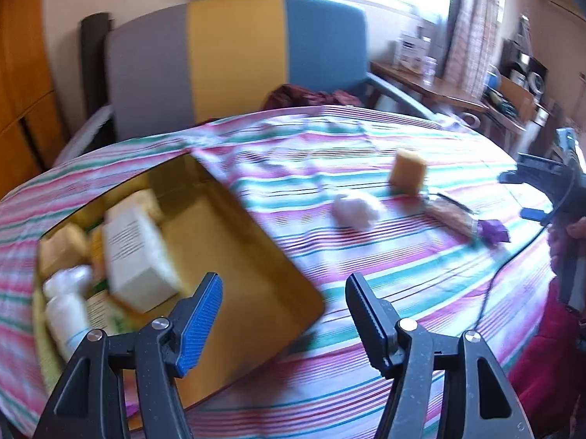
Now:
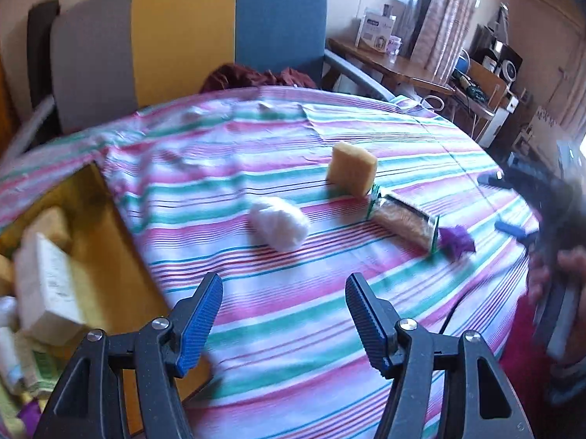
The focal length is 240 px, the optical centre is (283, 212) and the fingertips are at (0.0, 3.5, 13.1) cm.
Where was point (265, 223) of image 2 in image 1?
[346, 209]
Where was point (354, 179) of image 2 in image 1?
[410, 179]
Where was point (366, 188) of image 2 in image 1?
[420, 188]
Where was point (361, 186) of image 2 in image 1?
[416, 186]
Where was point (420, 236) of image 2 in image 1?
[465, 225]
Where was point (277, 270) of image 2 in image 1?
[358, 246]
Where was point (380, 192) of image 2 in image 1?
[431, 192]
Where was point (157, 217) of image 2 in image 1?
[251, 203]
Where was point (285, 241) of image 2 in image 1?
[363, 223]
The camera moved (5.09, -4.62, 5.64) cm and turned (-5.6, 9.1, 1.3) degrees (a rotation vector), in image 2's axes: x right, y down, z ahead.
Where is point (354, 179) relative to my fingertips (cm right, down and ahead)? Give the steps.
Same point in image 1: (410, 179)
Lens distortion: too large to triangulate
Depth by eye ~ 28.9 cm
Right of the camera ~ 8.9 cm
Down from the camera ~ -4.2 cm
From the fingertips = (right, down, depth) - fingertips = (8.9, -4.2, 28.9) - (0.0, 3.5, 13.1) = (8.9, -7.7, 15.8) cm
Would the fingertips close on that exact spot? no
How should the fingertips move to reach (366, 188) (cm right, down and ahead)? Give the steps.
Same point in image 1: (420, 188)
Lens distortion: too large to triangulate
Depth by eye ~ 29.0 cm
Right of the camera ~ 10.6 cm
Down from the camera ~ -3.0 cm
From the fingertips = (right, down, depth) - fingertips = (10.6, -3.0, 29.0) - (0.0, 3.5, 13.1) = (10.6, -6.5, 15.9) cm
Would the fingertips close on that exact spot? no
